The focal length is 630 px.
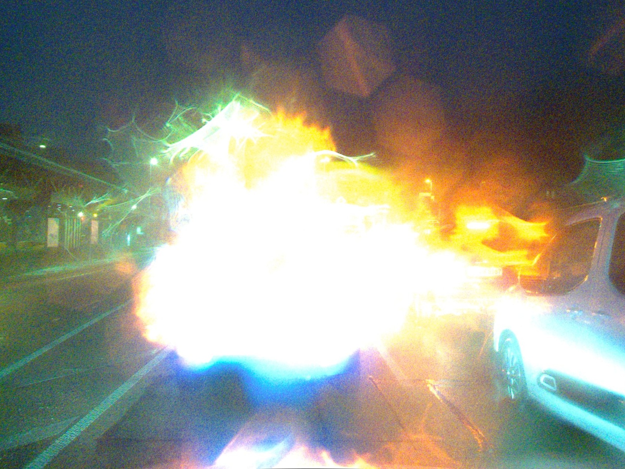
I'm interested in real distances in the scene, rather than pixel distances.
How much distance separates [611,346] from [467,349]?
469 centimetres

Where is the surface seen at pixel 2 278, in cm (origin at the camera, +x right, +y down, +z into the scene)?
(-957, 128, 1938)

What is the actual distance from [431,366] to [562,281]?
2980mm

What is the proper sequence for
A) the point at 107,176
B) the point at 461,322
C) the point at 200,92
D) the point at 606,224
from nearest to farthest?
the point at 606,224 < the point at 461,322 < the point at 200,92 < the point at 107,176

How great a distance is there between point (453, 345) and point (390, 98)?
137 ft

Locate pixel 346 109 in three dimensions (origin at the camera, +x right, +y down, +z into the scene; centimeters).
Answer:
(265, -932, 4932)

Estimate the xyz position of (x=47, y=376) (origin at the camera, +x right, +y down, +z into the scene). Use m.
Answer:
(-2.81, 1.43, 6.66)

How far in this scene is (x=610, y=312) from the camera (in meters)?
3.98

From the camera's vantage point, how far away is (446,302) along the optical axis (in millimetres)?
9761

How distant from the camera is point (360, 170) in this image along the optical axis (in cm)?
5002

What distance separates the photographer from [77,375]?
6.74 metres

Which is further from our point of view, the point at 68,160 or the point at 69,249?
the point at 68,160

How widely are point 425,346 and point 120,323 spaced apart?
4947 mm

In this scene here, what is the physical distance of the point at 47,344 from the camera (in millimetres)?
8409

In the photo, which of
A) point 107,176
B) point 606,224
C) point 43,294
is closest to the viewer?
point 606,224

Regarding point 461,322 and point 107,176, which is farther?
point 107,176

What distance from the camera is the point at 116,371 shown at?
6967mm

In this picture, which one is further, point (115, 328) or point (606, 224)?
point (115, 328)

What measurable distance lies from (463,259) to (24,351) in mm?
6334

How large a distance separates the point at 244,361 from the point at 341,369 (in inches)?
33.7

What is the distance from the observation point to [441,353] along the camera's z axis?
27.3 feet

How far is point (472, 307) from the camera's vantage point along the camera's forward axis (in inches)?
383

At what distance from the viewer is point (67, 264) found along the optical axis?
88.6ft
